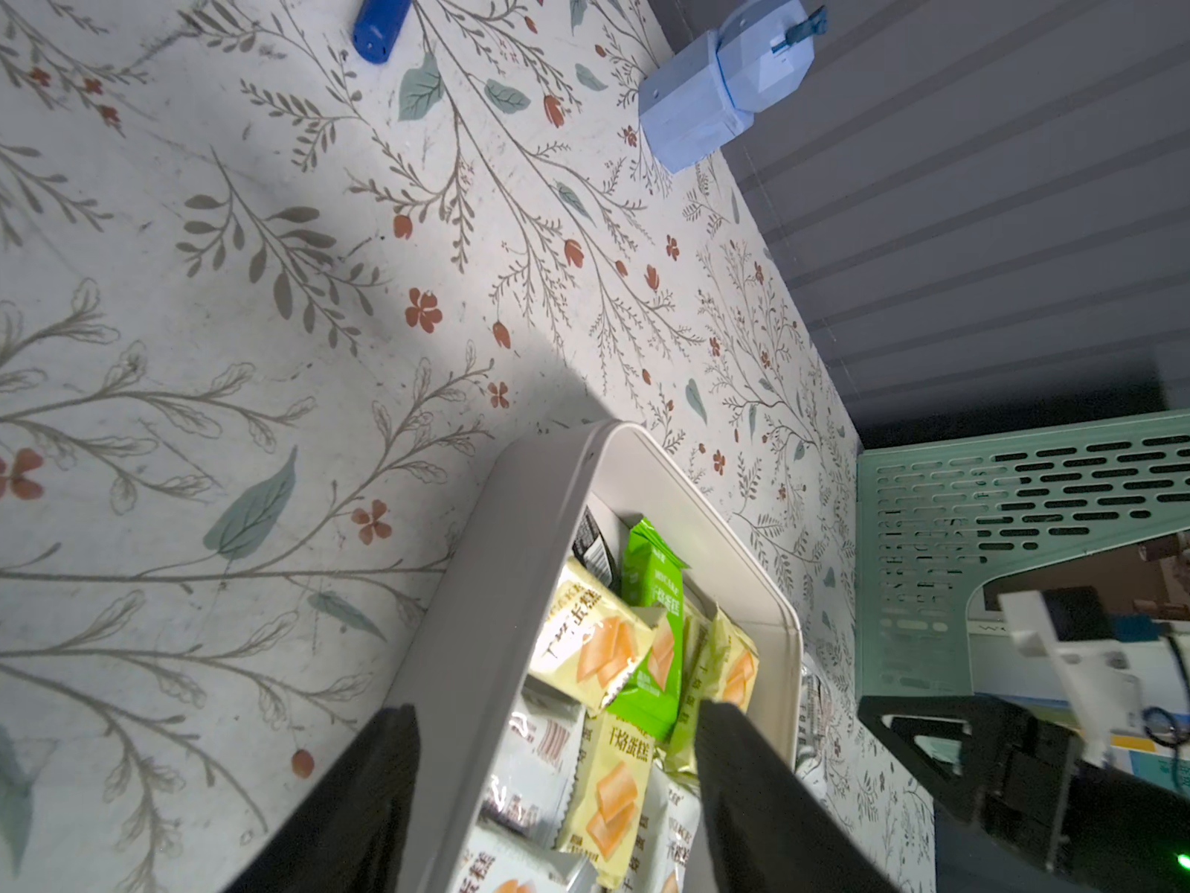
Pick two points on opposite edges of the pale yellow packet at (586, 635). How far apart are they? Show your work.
Real span ≈ 3.9 cm
Edge pixels: (550, 684), (615, 596)
Span in the image = sqrt((615 - 550)^2 + (684 - 596)^2) = 109 px
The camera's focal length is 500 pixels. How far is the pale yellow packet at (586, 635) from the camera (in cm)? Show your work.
Distance = focal length * real span / span in the image = 500 * 3.9 / 109 = 17.9 cm
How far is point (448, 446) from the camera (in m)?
0.197
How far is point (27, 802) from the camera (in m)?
0.109
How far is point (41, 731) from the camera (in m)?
0.112
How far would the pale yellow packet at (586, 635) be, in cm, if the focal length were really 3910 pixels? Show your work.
Distance = focal length * real span / span in the image = 3910 * 3.9 / 109 = 139.9 cm
